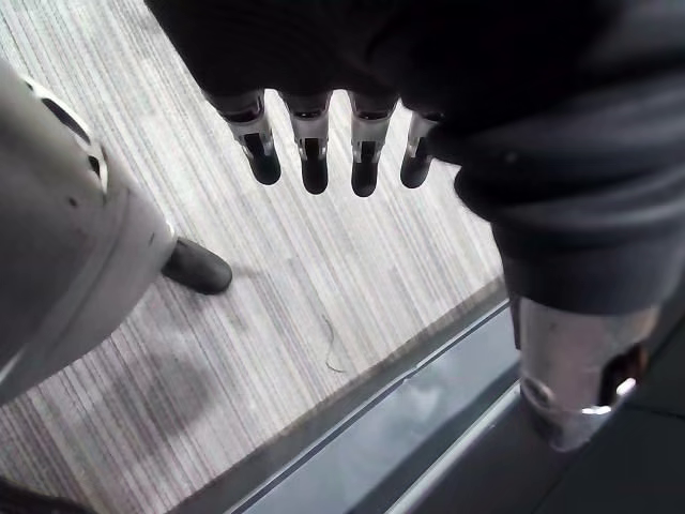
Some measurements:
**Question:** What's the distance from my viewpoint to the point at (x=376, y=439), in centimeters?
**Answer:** Looks like 50.3 centimeters.

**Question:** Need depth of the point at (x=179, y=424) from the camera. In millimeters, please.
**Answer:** Somewhere near 507 millimeters.

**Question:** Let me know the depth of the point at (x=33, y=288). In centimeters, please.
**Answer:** It's 13.2 centimeters away.

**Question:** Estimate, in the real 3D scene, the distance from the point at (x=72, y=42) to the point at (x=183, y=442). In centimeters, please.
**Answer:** Close to 68.7 centimeters.

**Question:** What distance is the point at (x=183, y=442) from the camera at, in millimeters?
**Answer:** Looks like 504 millimeters.

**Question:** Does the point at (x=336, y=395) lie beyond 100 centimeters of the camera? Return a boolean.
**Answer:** false

